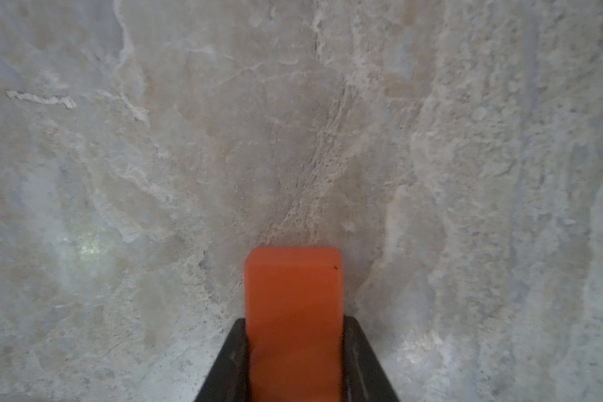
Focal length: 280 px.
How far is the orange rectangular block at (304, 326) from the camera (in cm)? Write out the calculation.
Actual size ≈ 2.9 cm
Endpoints: (245, 326), (342, 326)
Apparent size = 342 - 245 = 97 px
Distance = focal length × actual size / apparent size = 280 × 2.9 / 97 = 8.4 cm
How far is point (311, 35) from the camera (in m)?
0.092
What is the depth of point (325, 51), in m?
0.092
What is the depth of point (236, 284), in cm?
10.1
